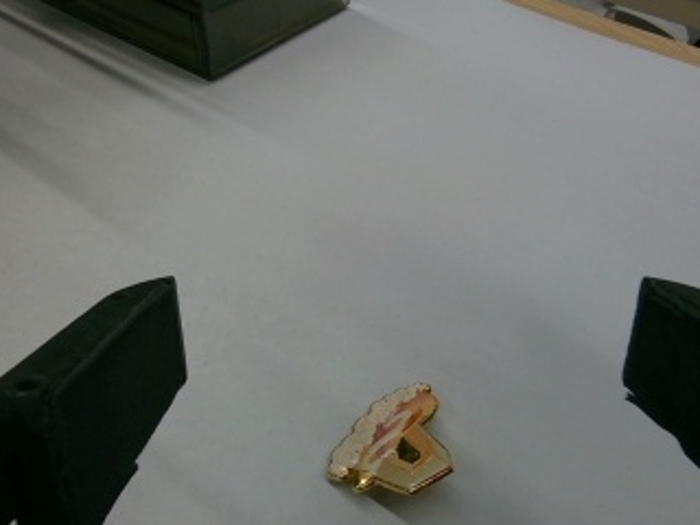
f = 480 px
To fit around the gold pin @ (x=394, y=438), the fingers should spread 0.030 meters.
